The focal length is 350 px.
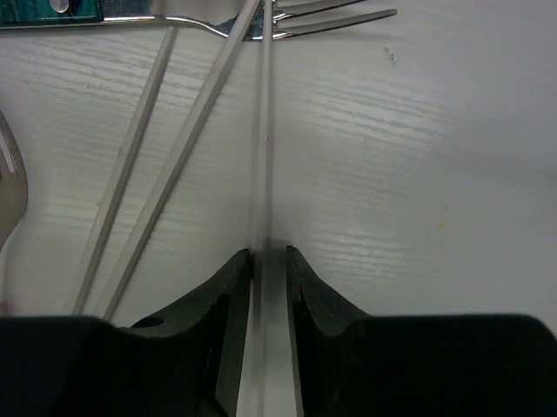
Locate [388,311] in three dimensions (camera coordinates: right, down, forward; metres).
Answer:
(0.051, 0.047, 0.160)

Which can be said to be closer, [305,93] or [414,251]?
[305,93]

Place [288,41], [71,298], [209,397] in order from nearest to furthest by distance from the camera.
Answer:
[209,397], [288,41], [71,298]

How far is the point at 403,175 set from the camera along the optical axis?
144mm

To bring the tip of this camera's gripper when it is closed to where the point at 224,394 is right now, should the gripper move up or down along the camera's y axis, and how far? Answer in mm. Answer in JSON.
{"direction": "down", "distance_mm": 32}

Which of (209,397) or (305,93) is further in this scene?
(305,93)

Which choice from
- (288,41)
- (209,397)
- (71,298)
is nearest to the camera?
(209,397)

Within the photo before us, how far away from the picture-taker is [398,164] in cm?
14.3

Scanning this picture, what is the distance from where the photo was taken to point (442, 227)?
0.496 feet

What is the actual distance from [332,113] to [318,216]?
4.3 centimetres

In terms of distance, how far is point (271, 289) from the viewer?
153 mm

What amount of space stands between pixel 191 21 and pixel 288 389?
167 millimetres

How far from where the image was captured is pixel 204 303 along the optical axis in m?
0.087

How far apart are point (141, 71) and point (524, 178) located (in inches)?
6.44

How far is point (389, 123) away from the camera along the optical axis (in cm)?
13.8

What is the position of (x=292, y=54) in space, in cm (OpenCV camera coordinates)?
(0.5, -5.9, 12.9)

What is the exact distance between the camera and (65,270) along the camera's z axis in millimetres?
146

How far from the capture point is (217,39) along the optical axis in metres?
0.126

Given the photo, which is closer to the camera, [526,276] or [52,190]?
[52,190]

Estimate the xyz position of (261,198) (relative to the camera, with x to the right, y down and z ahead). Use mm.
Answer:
(-8, -5, 143)

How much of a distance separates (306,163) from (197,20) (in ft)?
0.217

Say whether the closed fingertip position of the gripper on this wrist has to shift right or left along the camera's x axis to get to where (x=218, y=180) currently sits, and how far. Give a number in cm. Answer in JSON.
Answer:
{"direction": "left", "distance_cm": 2.0}

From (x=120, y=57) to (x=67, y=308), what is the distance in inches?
4.29

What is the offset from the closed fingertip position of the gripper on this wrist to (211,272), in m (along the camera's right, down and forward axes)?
(-0.025, 0.008, 0.001)

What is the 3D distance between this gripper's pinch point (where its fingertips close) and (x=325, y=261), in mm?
26

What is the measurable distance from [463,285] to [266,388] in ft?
0.349

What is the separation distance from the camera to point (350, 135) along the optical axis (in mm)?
139
